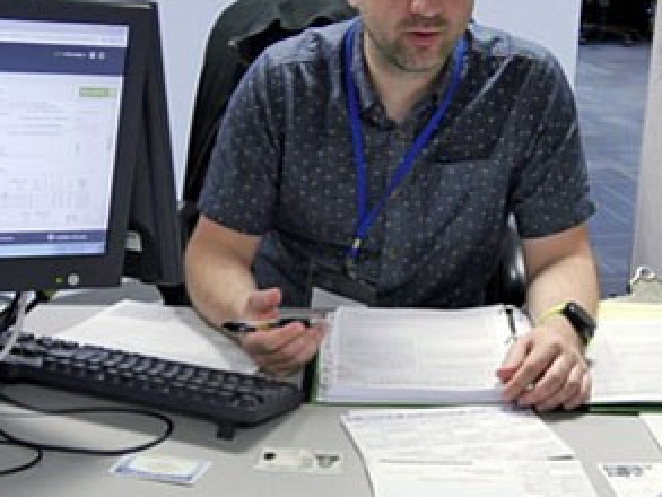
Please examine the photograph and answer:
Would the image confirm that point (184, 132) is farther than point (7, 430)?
Yes

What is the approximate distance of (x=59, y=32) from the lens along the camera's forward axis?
53.3 inches

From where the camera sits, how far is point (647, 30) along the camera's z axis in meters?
9.26

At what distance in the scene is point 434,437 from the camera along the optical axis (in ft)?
4.52

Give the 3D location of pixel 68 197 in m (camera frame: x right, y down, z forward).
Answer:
(-0.27, -0.05, 1.40)

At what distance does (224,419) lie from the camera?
1.39 m

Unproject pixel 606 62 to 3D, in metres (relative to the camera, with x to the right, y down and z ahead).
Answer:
(1.69, -1.14, 8.35)

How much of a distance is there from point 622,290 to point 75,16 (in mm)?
2596

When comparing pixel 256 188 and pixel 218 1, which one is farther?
pixel 218 1

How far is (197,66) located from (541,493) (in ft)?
8.82

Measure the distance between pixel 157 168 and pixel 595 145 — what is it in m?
4.50

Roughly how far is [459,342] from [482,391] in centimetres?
15

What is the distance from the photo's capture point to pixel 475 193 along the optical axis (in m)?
2.02

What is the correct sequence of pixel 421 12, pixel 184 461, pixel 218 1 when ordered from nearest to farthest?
pixel 184 461 < pixel 421 12 < pixel 218 1

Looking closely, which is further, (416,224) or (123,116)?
(416,224)

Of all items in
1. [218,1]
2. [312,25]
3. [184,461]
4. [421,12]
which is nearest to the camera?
[184,461]

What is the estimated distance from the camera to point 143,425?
141 cm

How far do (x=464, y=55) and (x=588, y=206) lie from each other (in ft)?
0.96

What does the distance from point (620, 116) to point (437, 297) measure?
461 centimetres

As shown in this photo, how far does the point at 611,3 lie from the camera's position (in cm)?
921

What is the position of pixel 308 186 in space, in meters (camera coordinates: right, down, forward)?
(-0.03, -0.09, 2.02)

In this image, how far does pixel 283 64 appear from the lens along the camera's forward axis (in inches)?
80.2

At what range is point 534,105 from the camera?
201cm
